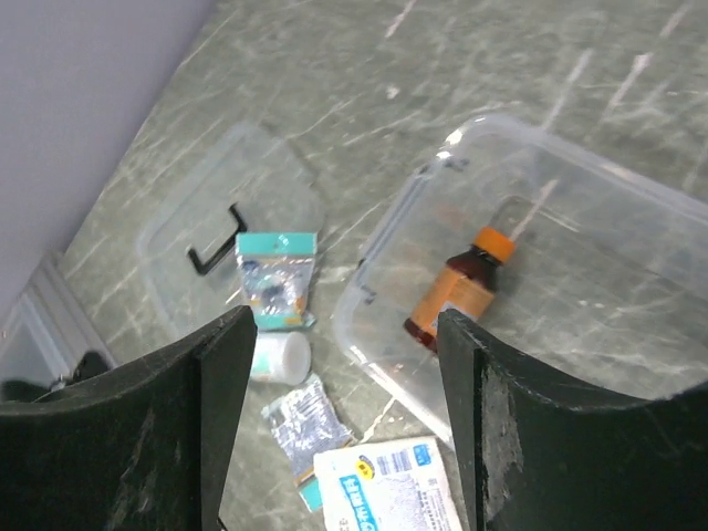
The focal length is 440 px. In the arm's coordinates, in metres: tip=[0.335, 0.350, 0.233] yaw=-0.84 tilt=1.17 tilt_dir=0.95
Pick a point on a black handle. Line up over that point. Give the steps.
Black handle: at (202, 268)
Spot straight below the gripper: (484, 343)
Offset right in the picture ≈ -0.281 m
Offset up in the picture ≈ 0.082 m
Picture right, in the arm's axes = (cos(yaw), sin(yaw)) = (cos(-0.84), sin(-0.84)) = (0.667, -0.745)
Picture up, in the arm's axes = (-sin(yaw), cos(yaw)) = (0.745, 0.667)
Move = offset right · picture right + offset up · picture up = -0.281 · (0.667, -0.745) + 0.082 · (0.745, 0.667) = (-0.126, 0.264) m
New position = tip + move = (0.335, 0.350) + (-0.126, 0.264) = (0.209, 0.614) m
Distance to move = √((-0.126)² + 0.264²) = 0.293 m
Lined up to begin with (within 0.02 m)? 0.293 ≥ 0.02, so no
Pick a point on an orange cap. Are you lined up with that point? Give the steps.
Orange cap: at (490, 240)
Spot straight below the gripper: (484, 343)
Offset right in the picture ≈ 0.016 m
Offset up in the picture ≈ 0.072 m
Picture right, in the arm's axes = (cos(yaw), sin(yaw)) = (cos(-0.84), sin(-0.84)) = (0.667, -0.745)
Picture up, in the arm's axes = (-sin(yaw), cos(yaw)) = (0.745, 0.667)
Move = offset right · picture right + offset up · picture up = 0.016 · (0.667, -0.745) + 0.072 · (0.745, 0.667) = (0.064, 0.036) m
New position = tip + move = (0.335, 0.350) + (0.064, 0.036) = (0.399, 0.386) m
Distance to move = √(0.064² + 0.036²) = 0.073 m
Lined up (within 0.02 m)? 0.073 ≥ 0.02, so no
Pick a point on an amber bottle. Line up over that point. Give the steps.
Amber bottle: at (462, 288)
Spot straight below the gripper: (484, 343)
Offset right in the picture ≈ -0.005 m
Offset up in the picture ≈ 0.037 m
Picture right, in the arm's axes = (cos(yaw), sin(yaw)) = (cos(-0.84), sin(-0.84)) = (0.667, -0.745)
Picture up, in the arm's axes = (-sin(yaw), cos(yaw)) = (0.745, 0.667)
Move = offset right · picture right + offset up · picture up = -0.005 · (0.667, -0.745) + 0.037 · (0.745, 0.667) = (0.024, 0.028) m
New position = tip + move = (0.335, 0.350) + (0.024, 0.028) = (0.359, 0.378) m
Distance to move = √(0.024² + 0.028²) = 0.037 m
Lined up to begin with (within 0.02 m)? 0.037 ≥ 0.02, so no
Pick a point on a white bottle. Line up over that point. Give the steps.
White bottle: at (283, 354)
Spot straight below the gripper: (484, 343)
Offset right in the picture ≈ -0.160 m
Offset up in the picture ≈ -0.009 m
Picture right, in the arm's axes = (cos(yaw), sin(yaw)) = (cos(-0.84), sin(-0.84)) = (0.667, -0.745)
Picture up, in the arm's axes = (-sin(yaw), cos(yaw)) = (0.745, 0.667)
Move = offset right · picture right + offset up · picture up = -0.160 · (0.667, -0.745) + (-0.009) · (0.745, 0.667) = (-0.113, 0.113) m
New position = tip + move = (0.335, 0.350) + (-0.113, 0.113) = (0.222, 0.463) m
Distance to move = √((-0.113)² + 0.113²) = 0.160 m
Lined up to begin with (within 0.02 m)? 0.160 ≥ 0.02, so no
